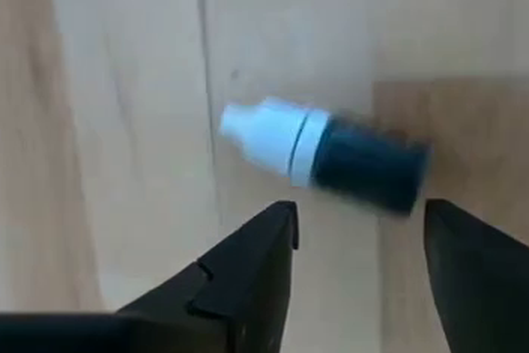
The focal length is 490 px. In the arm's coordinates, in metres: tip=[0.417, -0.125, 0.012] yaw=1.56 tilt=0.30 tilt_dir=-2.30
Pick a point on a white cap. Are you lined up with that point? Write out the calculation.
White cap: at (275, 128)
Going straight down, the gripper lands at: (371, 203)
Error right in the picture ≈ -0.021 m
Error up in the picture ≈ 0.022 m
Picture right, in the arm's axes = (cos(yaw), sin(yaw)) = (cos(1.56), sin(1.56)) = (0.011, 1.000)
Picture up, in the arm's axes = (-sin(yaw), cos(yaw)) = (-1.000, 0.011)
Move = error right × picture right + error up × picture up = -0.021 × (0.011, 1.000) + 0.022 × (-1.000, 0.011) = (-0.022, -0.021) m
New position = tip + move = (0.417, -0.125) + (-0.022, -0.021) = (0.395, -0.146) m
Length of the move = √((-0.022)² + (-0.021)²) = 0.030 m
Lined up (within 0.02 m)? 0.030 ≥ 0.02, so no
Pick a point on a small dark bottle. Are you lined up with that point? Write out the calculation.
Small dark bottle: at (338, 156)
Going straight down, the gripper lands at: (371, 203)
Error right in the picture ≈ -0.005 m
Error up in the picture ≈ 0.016 m
Picture right, in the arm's axes = (cos(yaw), sin(yaw)) = (cos(1.56), sin(1.56)) = (0.011, 1.000)
Picture up, in the arm's axes = (-sin(yaw), cos(yaw)) = (-1.000, 0.011)
Move = error right × picture right + error up × picture up = -0.005 × (0.011, 1.000) + 0.016 × (-1.000, 0.011) = (-0.016, -0.005) m
New position = tip + move = (0.417, -0.125) + (-0.016, -0.005) = (0.401, -0.130) m
Length of the move = √((-0.016)² + (-0.005)²) = 0.017 m
Lined up (within 0.02 m)? 0.017 < 0.02, so yes
